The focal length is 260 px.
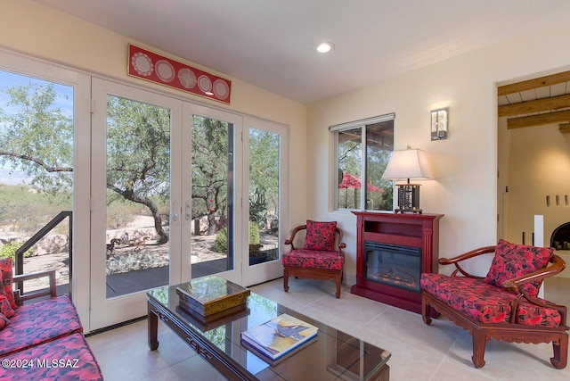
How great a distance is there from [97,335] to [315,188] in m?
3.11

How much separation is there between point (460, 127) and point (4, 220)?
4.17 meters

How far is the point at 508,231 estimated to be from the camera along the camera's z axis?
4781 mm

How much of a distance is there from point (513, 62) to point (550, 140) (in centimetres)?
302

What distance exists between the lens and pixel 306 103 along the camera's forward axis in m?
4.23

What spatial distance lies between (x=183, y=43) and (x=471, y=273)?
370 cm

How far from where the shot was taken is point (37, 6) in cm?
203

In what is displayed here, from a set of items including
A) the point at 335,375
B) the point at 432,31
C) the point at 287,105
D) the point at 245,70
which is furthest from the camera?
the point at 287,105

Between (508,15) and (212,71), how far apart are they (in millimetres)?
2856

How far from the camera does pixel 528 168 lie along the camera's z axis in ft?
14.9

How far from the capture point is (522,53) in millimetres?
2422

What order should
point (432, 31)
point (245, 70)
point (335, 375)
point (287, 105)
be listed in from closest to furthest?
point (335, 375) → point (432, 31) → point (245, 70) → point (287, 105)

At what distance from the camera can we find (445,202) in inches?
113

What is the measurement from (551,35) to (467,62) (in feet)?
2.02

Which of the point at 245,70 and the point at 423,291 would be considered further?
the point at 245,70

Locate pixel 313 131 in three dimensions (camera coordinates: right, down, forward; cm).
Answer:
(46, -94, 418)

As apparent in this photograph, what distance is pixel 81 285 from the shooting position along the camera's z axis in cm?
228

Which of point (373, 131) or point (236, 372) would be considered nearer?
point (236, 372)

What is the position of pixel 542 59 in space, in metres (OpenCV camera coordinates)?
(2.30, -1.17, 2.33)

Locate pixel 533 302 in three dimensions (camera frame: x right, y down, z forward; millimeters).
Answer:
(1827, 827, 1928)

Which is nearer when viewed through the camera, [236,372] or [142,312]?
[236,372]

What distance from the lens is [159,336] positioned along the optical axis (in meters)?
2.27

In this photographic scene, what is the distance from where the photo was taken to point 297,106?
4168mm
